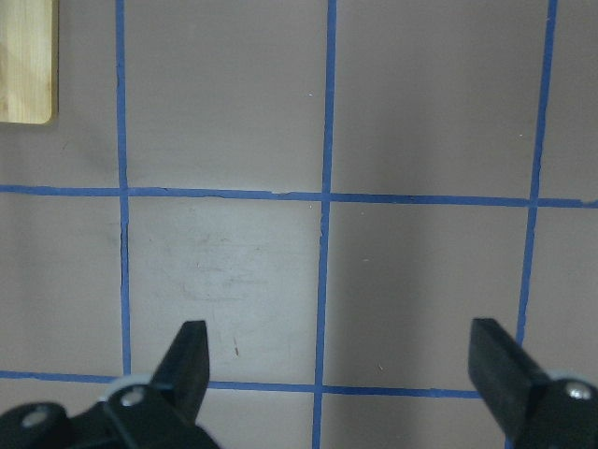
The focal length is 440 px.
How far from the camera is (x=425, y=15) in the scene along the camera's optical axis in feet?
1.59

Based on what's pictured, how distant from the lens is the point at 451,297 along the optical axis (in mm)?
524

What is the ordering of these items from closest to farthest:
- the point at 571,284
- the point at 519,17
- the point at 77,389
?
the point at 519,17 < the point at 571,284 < the point at 77,389

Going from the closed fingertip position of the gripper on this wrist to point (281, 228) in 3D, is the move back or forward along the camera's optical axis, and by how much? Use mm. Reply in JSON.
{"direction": "forward", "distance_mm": 361}

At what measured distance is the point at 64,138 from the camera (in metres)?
0.51

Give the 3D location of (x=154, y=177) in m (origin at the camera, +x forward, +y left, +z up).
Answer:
(0.517, 0.180, 0.054)

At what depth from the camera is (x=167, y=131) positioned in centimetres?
51.0

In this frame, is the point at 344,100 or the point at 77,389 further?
the point at 77,389

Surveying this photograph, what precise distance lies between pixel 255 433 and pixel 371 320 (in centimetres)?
20.7

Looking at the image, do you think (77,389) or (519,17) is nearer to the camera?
(519,17)

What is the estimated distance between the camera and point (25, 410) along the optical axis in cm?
9.3

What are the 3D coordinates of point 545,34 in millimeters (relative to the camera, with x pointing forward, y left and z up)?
(484, -265, 210)

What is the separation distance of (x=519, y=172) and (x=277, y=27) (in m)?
0.32

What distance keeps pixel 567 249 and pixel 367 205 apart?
241mm

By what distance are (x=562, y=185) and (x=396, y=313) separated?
242 mm

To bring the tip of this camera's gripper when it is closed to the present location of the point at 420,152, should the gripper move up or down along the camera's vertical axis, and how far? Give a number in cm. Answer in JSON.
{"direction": "up", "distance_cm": 12.0}

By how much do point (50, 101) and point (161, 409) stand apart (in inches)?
20.35

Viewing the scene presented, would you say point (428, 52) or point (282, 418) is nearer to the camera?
point (428, 52)

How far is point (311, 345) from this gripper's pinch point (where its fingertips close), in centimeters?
39.4

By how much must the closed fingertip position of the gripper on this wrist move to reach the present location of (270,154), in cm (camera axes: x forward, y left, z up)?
(35.0, 5.3, 11.8)

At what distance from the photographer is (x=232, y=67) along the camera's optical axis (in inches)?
19.63

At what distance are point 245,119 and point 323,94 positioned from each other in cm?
9.4

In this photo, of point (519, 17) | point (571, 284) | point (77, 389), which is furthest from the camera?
point (77, 389)

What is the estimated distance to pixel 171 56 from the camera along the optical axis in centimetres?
49.9

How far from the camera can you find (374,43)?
491mm

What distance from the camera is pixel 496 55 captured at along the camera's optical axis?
0.49 meters

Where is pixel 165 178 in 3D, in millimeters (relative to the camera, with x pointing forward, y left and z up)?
(516, 166, 53)
